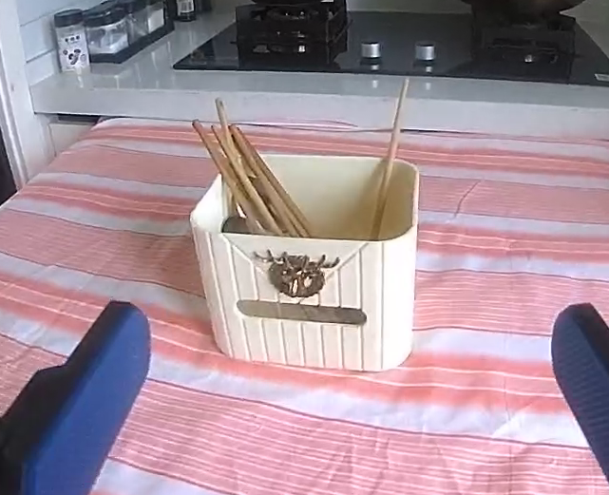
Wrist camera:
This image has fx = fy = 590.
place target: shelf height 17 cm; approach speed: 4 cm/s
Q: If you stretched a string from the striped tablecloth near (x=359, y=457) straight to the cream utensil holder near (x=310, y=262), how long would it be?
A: Around 5.5 in
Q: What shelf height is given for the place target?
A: The shelf height given is 17 cm.
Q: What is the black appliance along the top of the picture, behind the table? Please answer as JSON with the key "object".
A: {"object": "stove"}
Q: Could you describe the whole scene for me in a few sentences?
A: A cream container holding several wooden sticks stands on a red and white striped cloth, with a brown decoration on its front. Behind it is a pale counter with a black stove and some jars at the left. Two blue gripper fingers reach in from the lower left and right edges.
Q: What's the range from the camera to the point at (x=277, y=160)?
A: Around 19.7 in
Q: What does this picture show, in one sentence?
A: It shows a cream container of wooden sticks on a striped cloth in a kitchen, seen between two blue gripper fingers.
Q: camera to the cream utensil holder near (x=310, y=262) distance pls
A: Around 15.6 in
